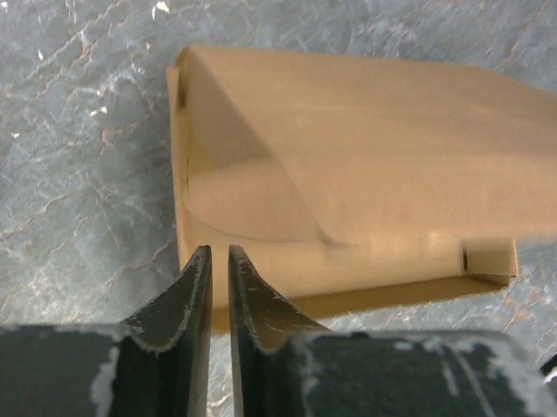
lateral correction for the small cardboard box at (344, 186) - right
